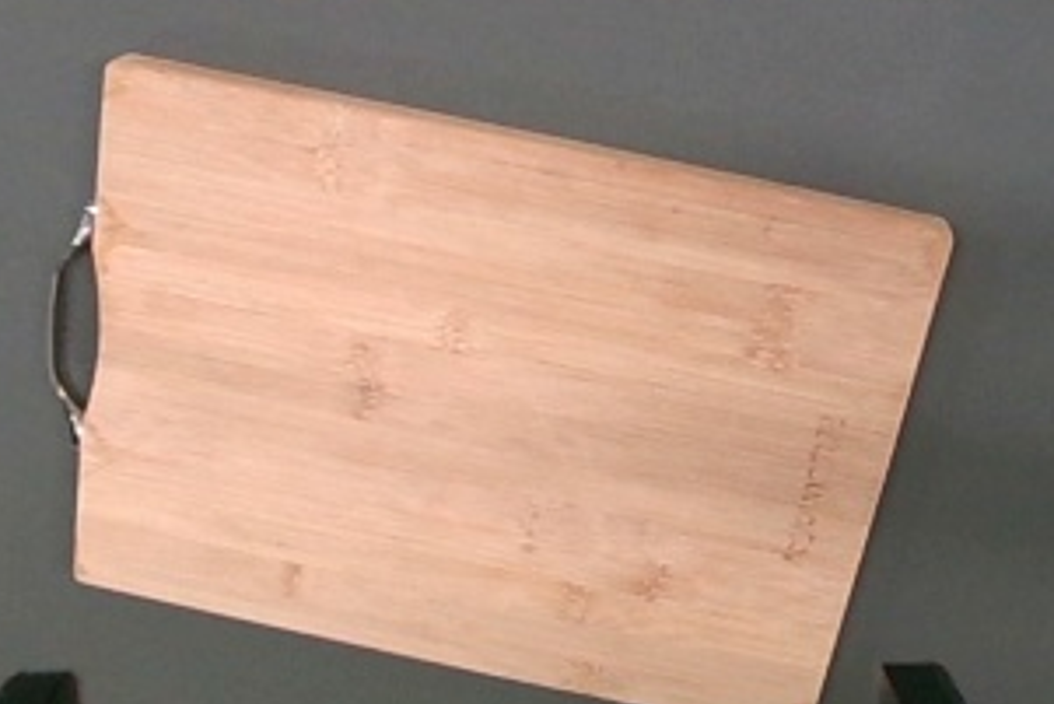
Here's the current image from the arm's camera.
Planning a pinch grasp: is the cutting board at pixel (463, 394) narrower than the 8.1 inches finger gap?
No
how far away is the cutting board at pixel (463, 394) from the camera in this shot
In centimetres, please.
Roughly 55.0 centimetres
